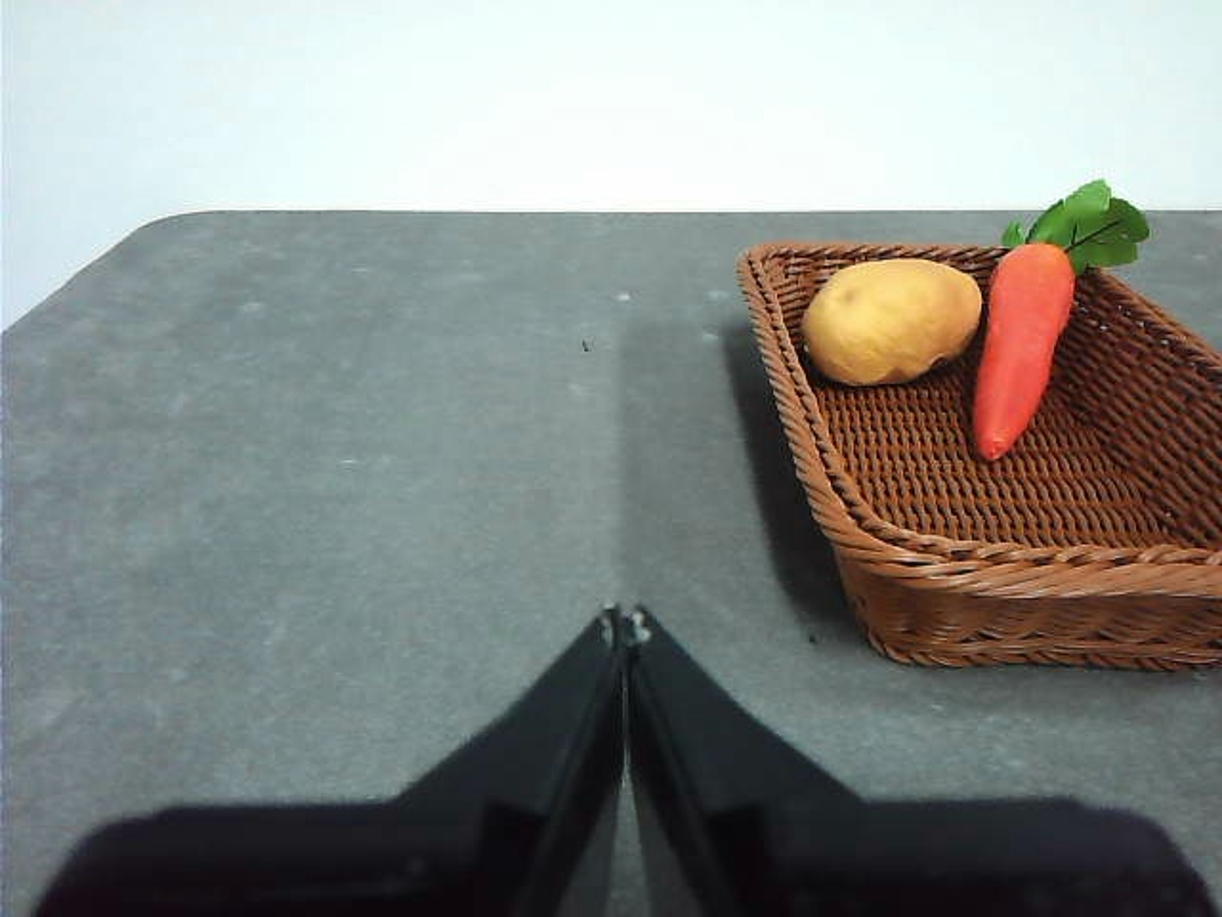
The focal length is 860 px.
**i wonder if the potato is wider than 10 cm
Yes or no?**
No.

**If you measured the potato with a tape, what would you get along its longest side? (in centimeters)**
Around 8.9 cm.

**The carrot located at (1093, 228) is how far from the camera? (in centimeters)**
Around 43.9 cm.

